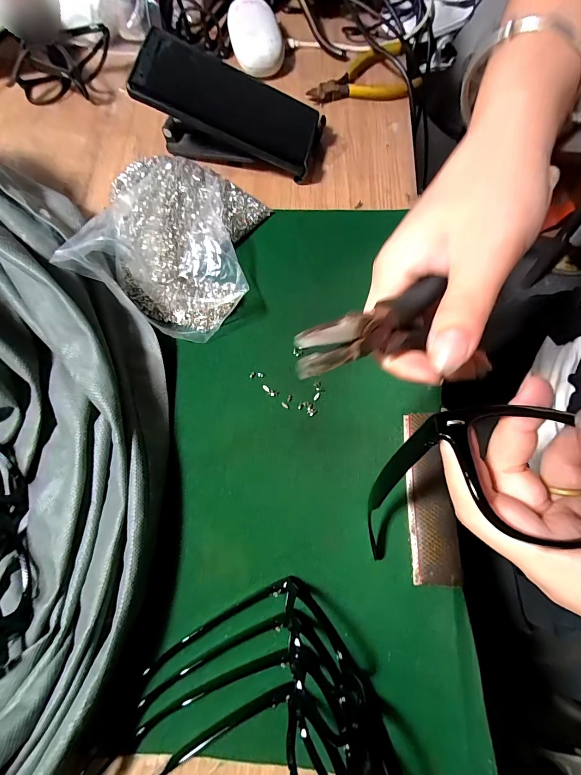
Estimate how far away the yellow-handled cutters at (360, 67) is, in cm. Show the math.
Edge pixels: (306, 94), (405, 82)
Physical size ~ 10.9 cm
Size in the image = sqrt((405 - 306)**2 + (94 - 82)**2) = 100 px
Focal length ~ 350 px
Distance = focal length * physical size / size in the image = 350 * 10.9 / 100 = 38.1 cm
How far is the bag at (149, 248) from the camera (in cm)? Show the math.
Edge pixels: (109, 200), (249, 289)
Physical size ~ 14.8 cm
Size in the image = sqrt((249 - 109)**2 + (289 - 200)**2) = 166 px
Distance = focal length * physical size / size in the image = 350 * 14.8 / 166 = 31.2 cm
